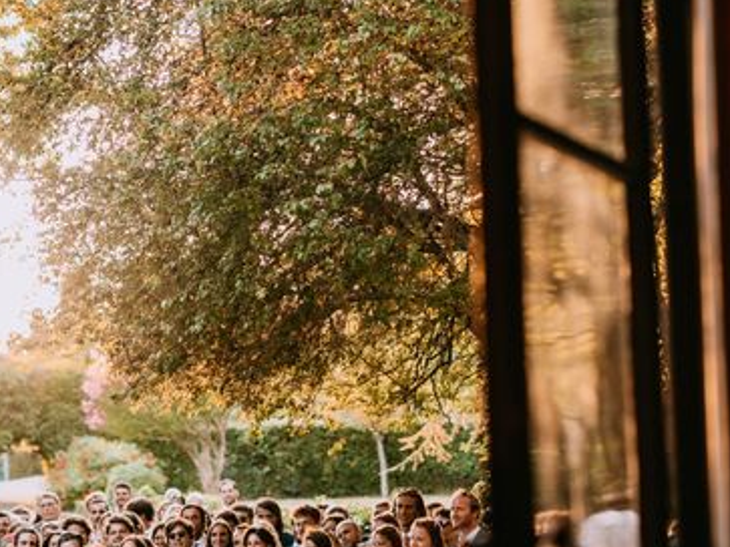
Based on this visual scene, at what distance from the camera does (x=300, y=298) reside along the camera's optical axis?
12526mm

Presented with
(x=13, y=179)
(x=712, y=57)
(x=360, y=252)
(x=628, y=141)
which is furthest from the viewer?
(x=13, y=179)

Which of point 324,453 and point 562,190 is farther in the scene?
point 324,453

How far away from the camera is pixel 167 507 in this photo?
12.4m

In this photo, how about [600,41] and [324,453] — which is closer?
[600,41]

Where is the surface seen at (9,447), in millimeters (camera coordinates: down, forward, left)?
(3266, 27523, 6684)

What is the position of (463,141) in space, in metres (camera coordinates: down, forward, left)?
(-1.05, 11.96, -0.79)

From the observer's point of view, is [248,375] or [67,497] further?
[67,497]

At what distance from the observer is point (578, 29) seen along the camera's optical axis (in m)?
3.35

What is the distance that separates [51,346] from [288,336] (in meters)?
5.53

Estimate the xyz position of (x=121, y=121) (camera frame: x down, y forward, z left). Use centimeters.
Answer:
(-137, 1335, 220)

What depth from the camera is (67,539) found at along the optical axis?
9.58m

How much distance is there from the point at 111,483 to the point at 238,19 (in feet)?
49.3

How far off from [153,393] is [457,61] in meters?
4.18

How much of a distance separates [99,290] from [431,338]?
322cm

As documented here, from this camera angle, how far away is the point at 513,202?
112 inches

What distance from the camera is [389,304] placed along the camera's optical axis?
12.3 meters

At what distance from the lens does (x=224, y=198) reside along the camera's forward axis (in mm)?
12478

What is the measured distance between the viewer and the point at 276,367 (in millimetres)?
12877

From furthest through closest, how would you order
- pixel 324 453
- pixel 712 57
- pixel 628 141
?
pixel 324 453
pixel 628 141
pixel 712 57

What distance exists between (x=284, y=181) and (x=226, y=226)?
656mm

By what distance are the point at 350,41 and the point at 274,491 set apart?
16.0 metres

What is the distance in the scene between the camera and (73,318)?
14.0 metres
